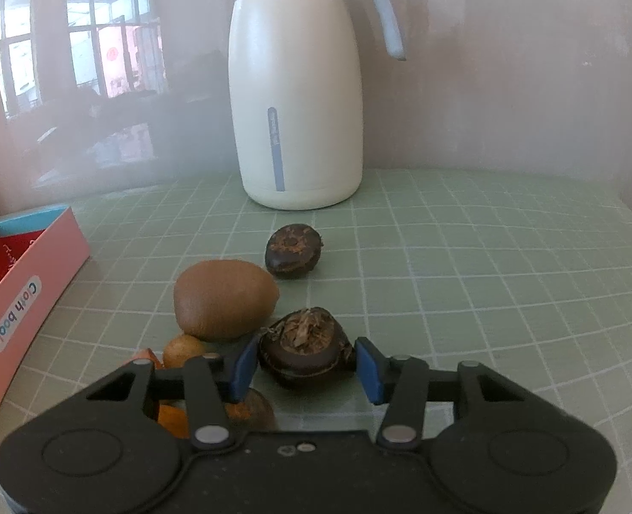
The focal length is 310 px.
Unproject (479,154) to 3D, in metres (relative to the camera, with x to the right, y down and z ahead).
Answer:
(0.221, -0.140, 0.373)

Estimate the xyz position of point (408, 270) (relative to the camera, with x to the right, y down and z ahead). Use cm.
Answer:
(6.8, 0.9, 22.6)

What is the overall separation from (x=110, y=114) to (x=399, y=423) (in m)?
0.50

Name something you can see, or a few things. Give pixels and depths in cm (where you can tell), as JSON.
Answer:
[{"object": "dark brown water chestnut", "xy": [304, 346]}, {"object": "white thermos jug", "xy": [297, 94], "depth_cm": 24.0}, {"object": "brown kiwi", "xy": [225, 299], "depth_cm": 16.2}, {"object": "small longan", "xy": [183, 350], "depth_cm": 14.7}]

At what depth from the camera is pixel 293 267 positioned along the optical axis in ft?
0.70

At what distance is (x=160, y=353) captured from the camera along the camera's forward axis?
173 millimetres

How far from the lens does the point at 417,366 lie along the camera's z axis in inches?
3.45

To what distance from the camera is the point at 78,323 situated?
19.3cm

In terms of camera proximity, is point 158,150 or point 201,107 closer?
point 201,107

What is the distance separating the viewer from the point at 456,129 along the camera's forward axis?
1.176 feet

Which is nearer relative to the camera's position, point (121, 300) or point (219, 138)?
point (121, 300)

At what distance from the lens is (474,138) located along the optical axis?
1.187 feet

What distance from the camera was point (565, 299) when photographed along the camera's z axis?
0.19 m

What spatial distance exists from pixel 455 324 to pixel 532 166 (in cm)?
34.6

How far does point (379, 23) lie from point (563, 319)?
352 mm

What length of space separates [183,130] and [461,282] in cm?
37.8

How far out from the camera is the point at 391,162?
15.45 inches

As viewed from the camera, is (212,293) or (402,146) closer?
(212,293)
